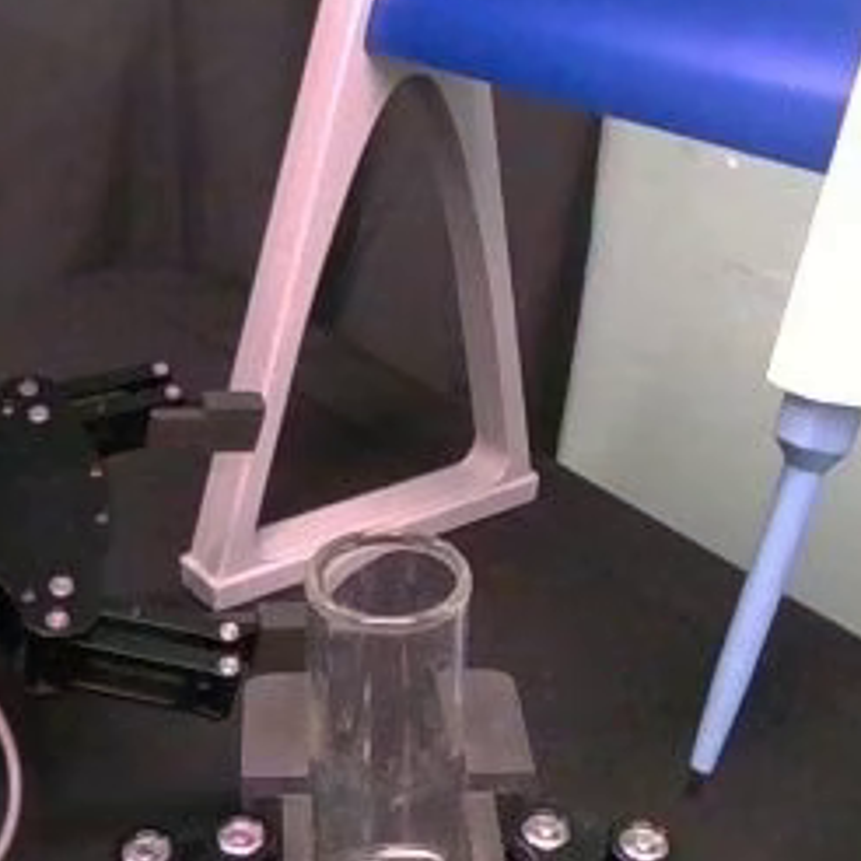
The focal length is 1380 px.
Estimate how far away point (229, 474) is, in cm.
52.0
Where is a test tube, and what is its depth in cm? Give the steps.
Position in the image: (390, 596)
Edge pixels: (314, 765), (465, 764)
Span in pixels = √((465 − 314)² + (765 − 764)²) = 151 px
Physical span ≈ 1.5 cm
Distance = focal length × physical span ÷ span in pixels = 1380 × 1.5 ÷ 151 = 13.7 cm
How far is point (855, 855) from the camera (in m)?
0.41
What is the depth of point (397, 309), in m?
0.98
